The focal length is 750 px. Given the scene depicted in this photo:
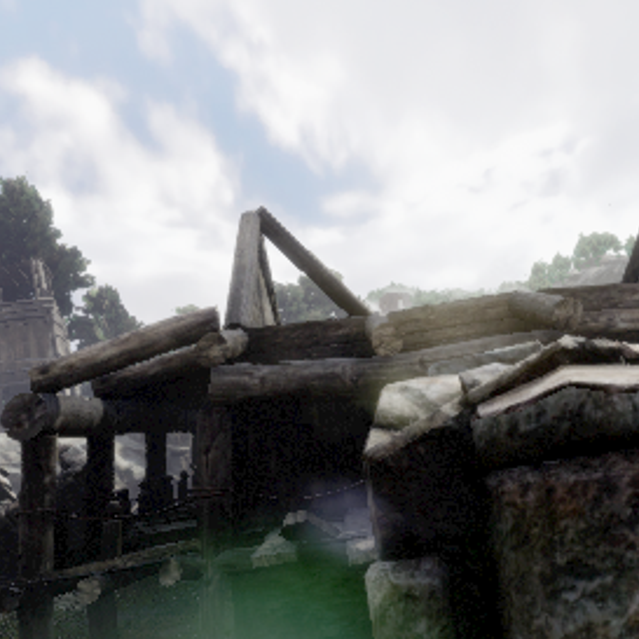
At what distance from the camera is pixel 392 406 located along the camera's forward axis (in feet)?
7.26

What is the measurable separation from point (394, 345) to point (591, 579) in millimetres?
8021

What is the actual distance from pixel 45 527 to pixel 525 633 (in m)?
9.03

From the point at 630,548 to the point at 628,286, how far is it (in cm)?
1114

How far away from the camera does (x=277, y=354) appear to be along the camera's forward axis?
1172 centimetres

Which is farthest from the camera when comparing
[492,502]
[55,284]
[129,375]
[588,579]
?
[55,284]

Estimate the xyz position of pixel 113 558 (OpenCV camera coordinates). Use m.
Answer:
(-2.57, 3.04, 9.25)

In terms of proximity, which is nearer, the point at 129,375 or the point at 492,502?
the point at 492,502

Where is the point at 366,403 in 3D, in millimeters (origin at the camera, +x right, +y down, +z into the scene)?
(757, 1366, 11530)

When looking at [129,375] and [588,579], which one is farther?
[129,375]

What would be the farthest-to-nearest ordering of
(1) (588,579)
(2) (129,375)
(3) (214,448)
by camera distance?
(2) (129,375)
(3) (214,448)
(1) (588,579)

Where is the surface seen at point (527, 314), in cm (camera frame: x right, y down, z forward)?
(295, -1, 1048)

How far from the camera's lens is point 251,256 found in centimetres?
1491

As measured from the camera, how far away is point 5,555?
1643cm

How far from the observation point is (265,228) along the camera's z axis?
17103 mm

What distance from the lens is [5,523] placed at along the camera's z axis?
53.8 ft

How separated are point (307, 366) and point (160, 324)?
2.01 meters

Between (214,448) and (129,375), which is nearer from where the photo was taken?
(214,448)

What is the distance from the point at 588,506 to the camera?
1483mm

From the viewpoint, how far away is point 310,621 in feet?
35.7

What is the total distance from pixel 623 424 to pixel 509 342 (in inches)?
317

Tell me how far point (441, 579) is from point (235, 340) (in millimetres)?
8730

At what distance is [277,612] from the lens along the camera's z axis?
10.9m
